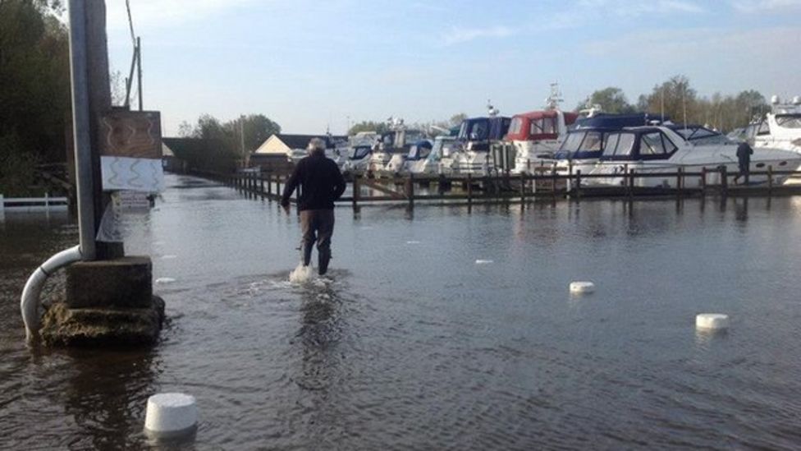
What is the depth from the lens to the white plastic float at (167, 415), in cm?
454.7
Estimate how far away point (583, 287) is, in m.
8.83
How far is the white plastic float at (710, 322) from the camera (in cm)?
694.5
